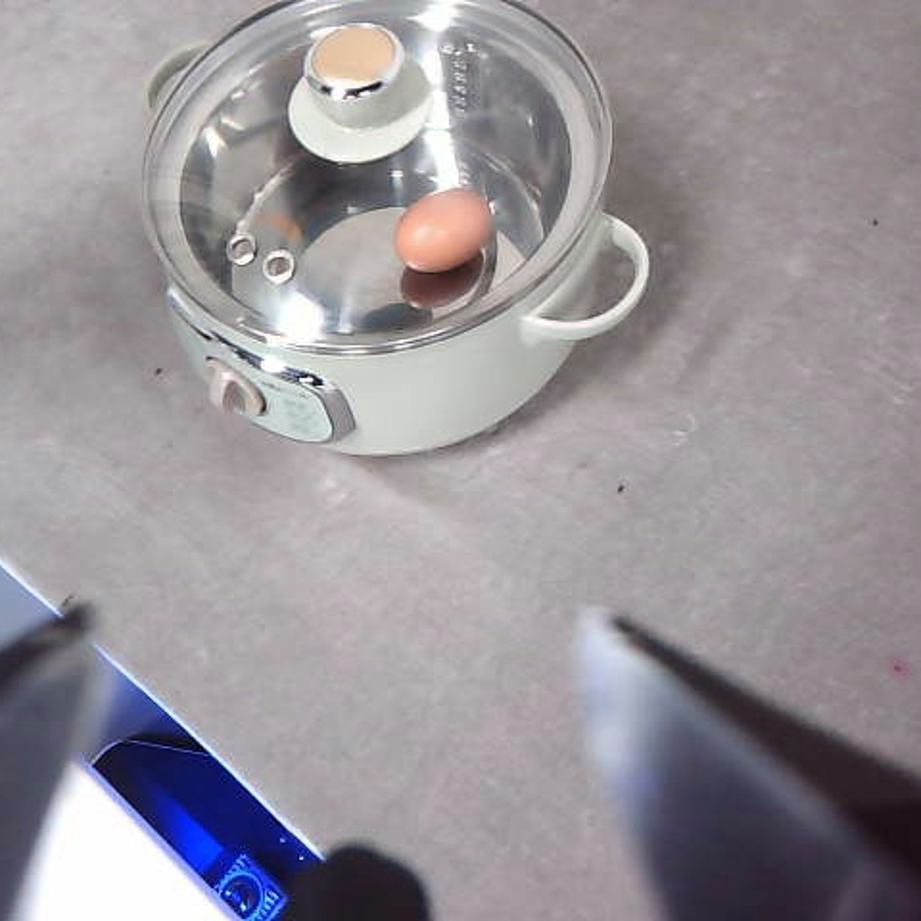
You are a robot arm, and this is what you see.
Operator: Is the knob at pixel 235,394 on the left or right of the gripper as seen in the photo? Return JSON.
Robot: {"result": "left"}
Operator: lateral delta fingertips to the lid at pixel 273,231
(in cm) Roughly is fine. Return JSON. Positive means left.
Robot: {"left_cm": 4}
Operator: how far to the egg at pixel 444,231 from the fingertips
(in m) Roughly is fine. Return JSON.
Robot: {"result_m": 0.35}
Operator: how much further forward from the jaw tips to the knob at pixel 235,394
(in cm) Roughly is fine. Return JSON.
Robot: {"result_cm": 32}
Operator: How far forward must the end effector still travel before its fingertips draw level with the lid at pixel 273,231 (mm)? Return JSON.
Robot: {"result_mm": 445}
